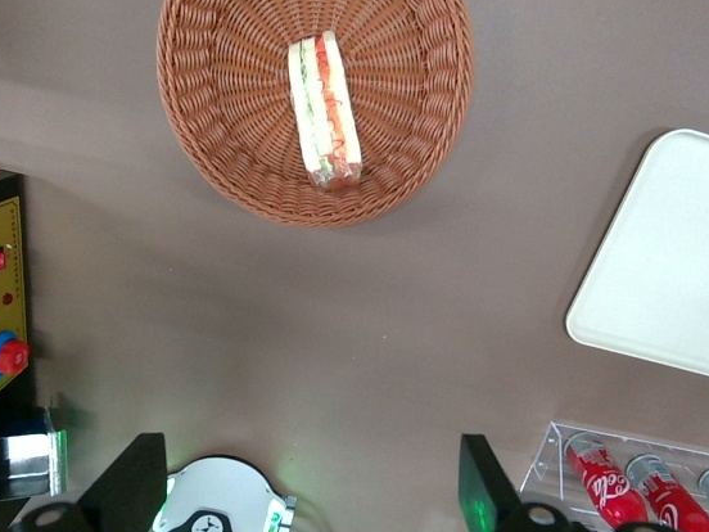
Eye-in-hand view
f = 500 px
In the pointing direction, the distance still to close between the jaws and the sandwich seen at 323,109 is 31 centimetres.
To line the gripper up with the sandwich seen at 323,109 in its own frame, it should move 1 centimetre to the left and 16 centimetres up.
